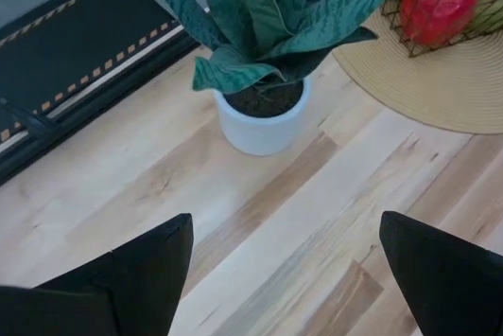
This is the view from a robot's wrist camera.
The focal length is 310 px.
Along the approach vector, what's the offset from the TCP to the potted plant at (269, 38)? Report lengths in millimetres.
146 mm.
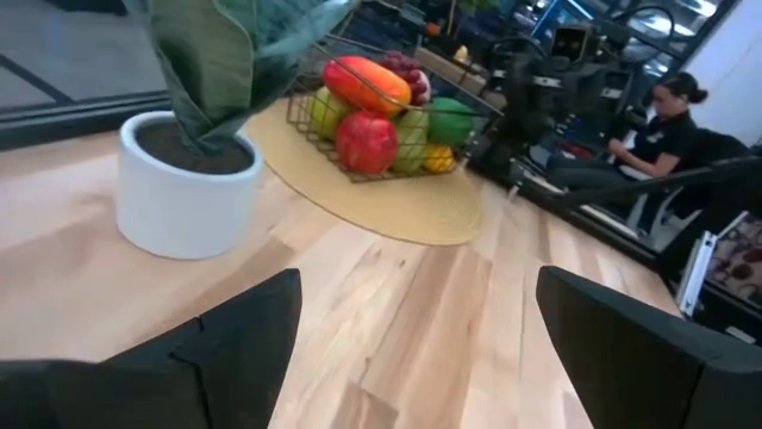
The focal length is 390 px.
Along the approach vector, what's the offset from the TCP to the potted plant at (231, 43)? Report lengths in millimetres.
149 mm.
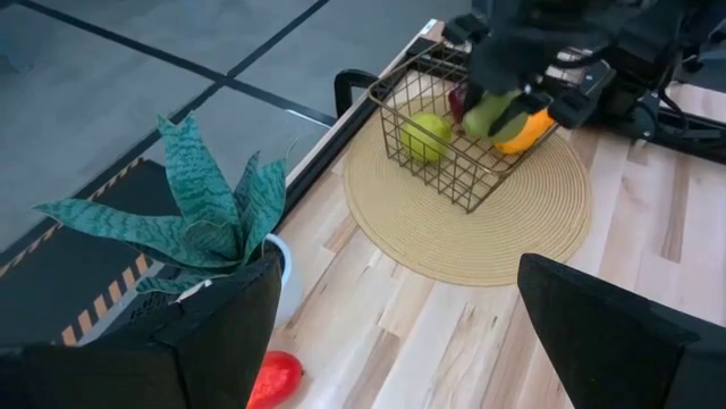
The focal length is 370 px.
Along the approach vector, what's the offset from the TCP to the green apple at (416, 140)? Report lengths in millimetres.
435 mm.
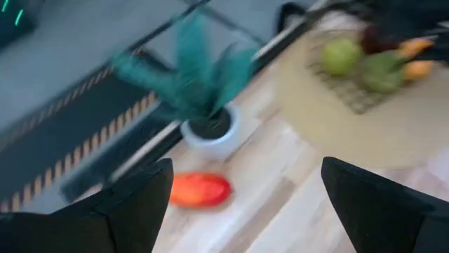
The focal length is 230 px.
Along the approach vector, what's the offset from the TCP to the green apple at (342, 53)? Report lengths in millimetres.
383 mm.
